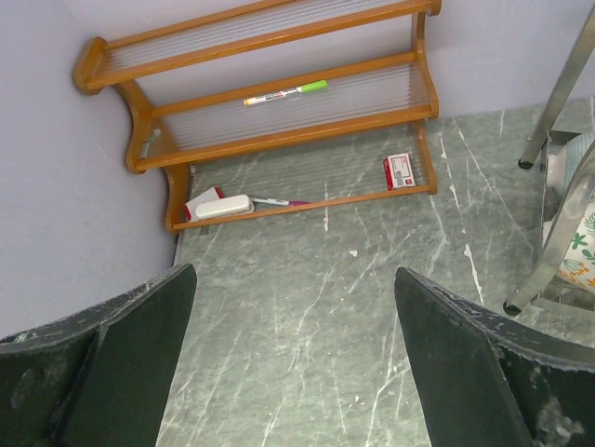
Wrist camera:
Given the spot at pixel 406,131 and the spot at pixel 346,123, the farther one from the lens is the spot at pixel 406,131.
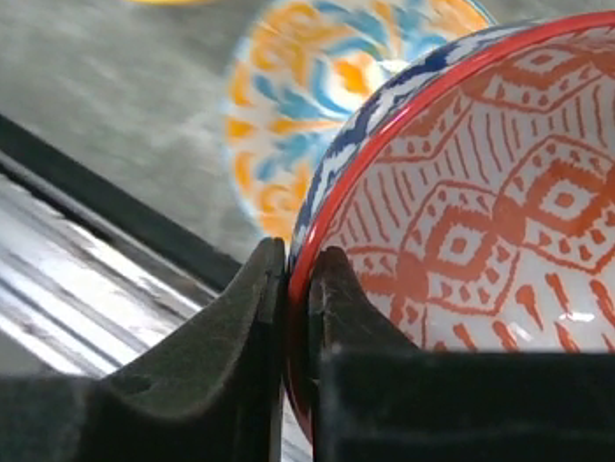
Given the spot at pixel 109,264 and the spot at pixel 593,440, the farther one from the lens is the spot at pixel 109,264.
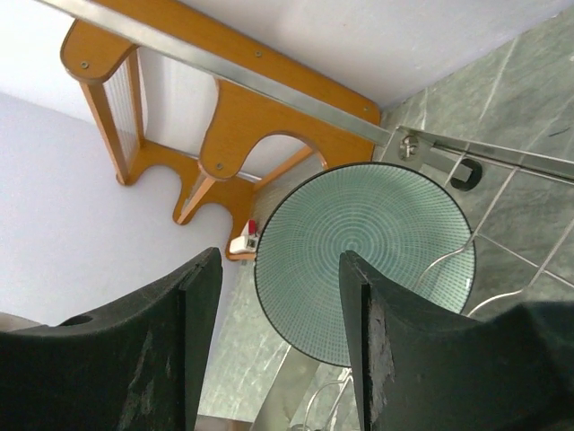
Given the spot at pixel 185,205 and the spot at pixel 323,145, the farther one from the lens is the spot at pixel 185,205.
